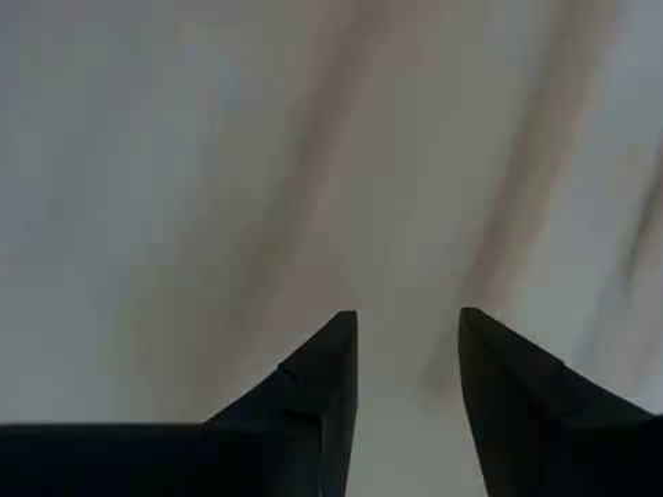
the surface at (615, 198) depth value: 185 mm.
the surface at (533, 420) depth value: 62 mm.
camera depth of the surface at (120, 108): 149 mm.
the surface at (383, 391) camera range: 170 mm.
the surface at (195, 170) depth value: 154 mm.
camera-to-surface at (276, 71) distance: 157 mm.
